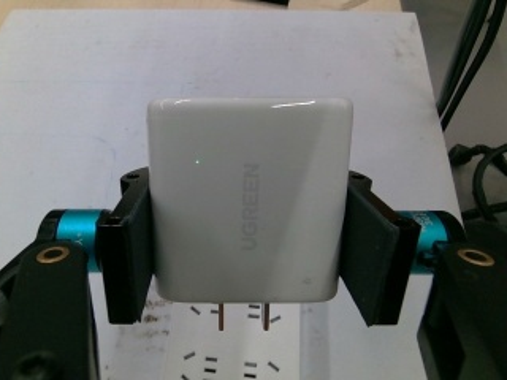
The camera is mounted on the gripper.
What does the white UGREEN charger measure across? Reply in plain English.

Best guess: 49 millimetres.

